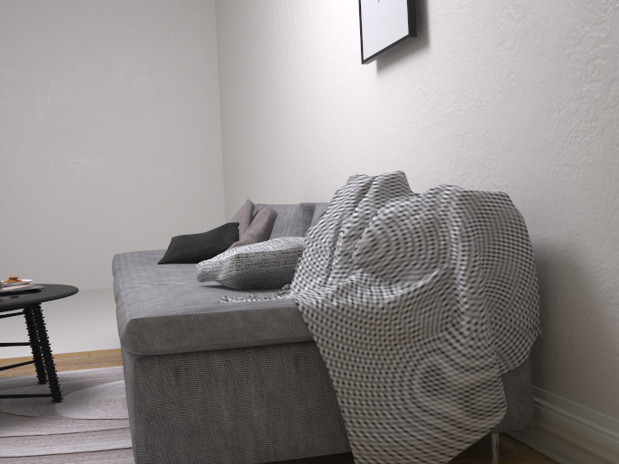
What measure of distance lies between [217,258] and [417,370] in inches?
42.9

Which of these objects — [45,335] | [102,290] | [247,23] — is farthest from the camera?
[102,290]

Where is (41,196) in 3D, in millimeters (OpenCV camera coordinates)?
(-2613, -349, 7776)

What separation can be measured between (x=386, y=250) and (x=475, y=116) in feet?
2.35

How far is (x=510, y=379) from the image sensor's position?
2.18 metres

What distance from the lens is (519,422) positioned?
219 cm

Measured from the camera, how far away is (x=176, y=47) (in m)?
8.06

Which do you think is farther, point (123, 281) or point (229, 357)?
point (123, 281)

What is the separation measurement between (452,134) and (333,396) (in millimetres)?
1149

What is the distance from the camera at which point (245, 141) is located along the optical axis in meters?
6.82

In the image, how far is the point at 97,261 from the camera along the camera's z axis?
7925 mm

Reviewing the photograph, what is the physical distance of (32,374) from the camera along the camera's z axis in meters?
3.80

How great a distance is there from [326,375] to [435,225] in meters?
0.49

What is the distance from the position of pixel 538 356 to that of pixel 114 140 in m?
6.31

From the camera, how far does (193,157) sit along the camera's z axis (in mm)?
8137

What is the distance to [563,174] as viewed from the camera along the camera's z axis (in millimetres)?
2141

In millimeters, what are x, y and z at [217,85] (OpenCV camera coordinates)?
(-945, -1510, 8175)

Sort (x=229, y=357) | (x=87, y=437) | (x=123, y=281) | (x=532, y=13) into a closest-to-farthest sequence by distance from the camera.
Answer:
(x=229, y=357) → (x=532, y=13) → (x=87, y=437) → (x=123, y=281)

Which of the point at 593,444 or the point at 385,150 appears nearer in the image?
the point at 593,444

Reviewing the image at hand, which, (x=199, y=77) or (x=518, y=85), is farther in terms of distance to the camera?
(x=199, y=77)

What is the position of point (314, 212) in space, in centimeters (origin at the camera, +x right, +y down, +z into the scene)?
(2, -9, 348)

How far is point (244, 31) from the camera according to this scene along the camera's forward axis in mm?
6583

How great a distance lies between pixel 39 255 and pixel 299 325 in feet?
20.9
